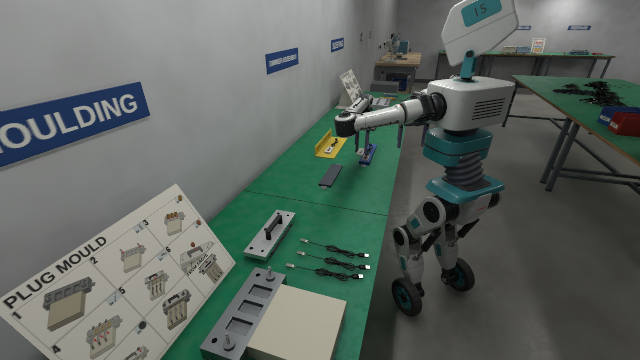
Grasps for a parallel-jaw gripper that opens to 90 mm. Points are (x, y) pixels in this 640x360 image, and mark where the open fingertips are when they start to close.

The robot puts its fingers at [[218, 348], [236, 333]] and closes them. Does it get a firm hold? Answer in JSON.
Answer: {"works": true}

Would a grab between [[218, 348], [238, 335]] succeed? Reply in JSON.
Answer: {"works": true}

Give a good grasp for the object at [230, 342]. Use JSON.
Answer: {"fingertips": [[220, 349], [236, 335]]}

